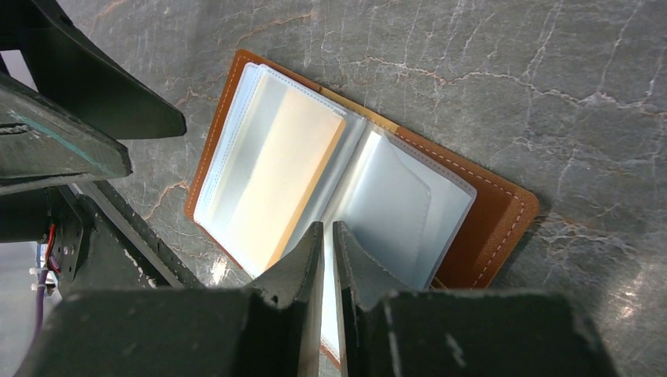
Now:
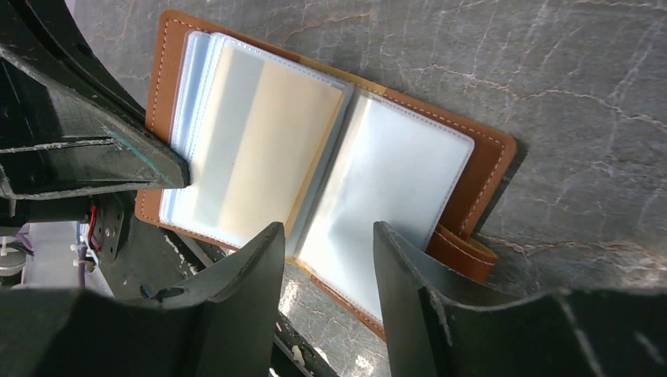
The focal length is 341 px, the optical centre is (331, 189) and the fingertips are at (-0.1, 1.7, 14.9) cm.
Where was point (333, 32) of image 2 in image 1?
[279, 34]
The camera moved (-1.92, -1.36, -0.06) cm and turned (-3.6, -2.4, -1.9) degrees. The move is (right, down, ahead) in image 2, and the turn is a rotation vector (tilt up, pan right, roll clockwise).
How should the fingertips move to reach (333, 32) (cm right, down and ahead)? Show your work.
Match in image 1: (279, 34)
Lens distortion: small
Without the rotation = (279, 34) rotated by (3.6, 2.4, 1.9) degrees = (298, 7)
Shift in x = 298 - 333 = -35 px
Pixels from centre = 298 - 331 = -33 px
Depth = (focal length * move right - pixels from centre * move ahead) / shift = (341 * (-1.92) - (-33) * (-0.06)) / (-35) = (-654.72 - 1.98) / (-35) = -656.7 / (-35) = 18.8 cm
Right of the camera = (x - centre x) * depth / focal length = (333 - 331) * 18.8 / 341 = 0.1 cm
Down from the camera = (y - centre y) * depth / focal length = (32 - 189) * 18.8 / 341 = -8.7 cm
From the fingertips = (right, down, depth) - fingertips = (0.1, -8.7, 18.8) - (-0.1, 1.7, 14.9) = (0.2, -10.4, 3.9) cm
Is that point where the fingertips would close? no
